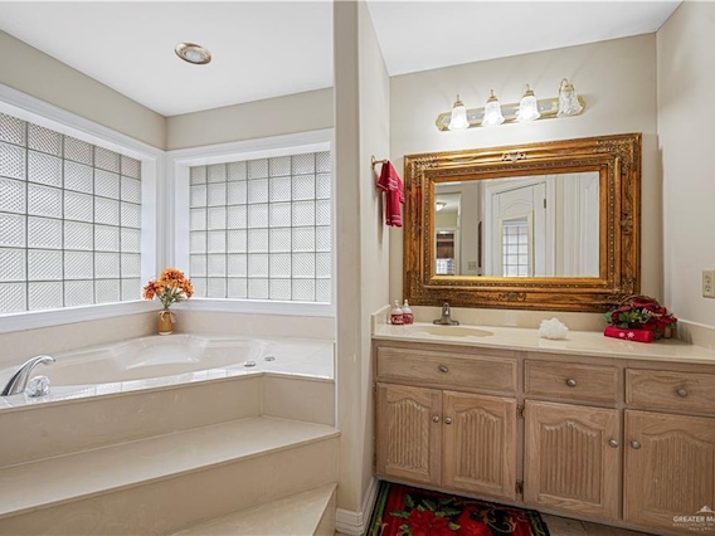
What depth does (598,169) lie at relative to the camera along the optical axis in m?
2.14

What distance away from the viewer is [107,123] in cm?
253

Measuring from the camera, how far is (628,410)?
1.59m

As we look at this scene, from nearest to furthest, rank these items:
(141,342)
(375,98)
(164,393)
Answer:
1. (164,393)
2. (375,98)
3. (141,342)

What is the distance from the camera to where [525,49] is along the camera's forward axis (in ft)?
7.25

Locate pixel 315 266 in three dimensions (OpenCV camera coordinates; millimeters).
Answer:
(-358, -17, 2909)

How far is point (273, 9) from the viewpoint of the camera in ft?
6.04

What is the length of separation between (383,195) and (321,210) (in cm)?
83

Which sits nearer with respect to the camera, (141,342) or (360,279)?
(360,279)

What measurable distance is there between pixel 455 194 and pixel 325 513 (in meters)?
1.97

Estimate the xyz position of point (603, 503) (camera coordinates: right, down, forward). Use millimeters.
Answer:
(1104, 1063, 1625)

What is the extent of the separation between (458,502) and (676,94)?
95.4 inches

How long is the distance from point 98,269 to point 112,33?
1.65m

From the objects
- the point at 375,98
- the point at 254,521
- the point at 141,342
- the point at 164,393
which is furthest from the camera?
the point at 141,342

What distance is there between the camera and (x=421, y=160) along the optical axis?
94.8 inches

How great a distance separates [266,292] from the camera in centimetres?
303

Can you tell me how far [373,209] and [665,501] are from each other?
1.86 metres

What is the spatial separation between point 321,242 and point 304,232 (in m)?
0.18

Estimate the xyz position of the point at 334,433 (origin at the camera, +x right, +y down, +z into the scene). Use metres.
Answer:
(-0.12, 0.81, 1.71)

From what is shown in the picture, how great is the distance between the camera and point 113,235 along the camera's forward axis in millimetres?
2781

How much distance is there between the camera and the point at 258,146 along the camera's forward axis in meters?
2.80

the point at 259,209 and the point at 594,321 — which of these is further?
the point at 259,209

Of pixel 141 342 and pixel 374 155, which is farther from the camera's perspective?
pixel 141 342
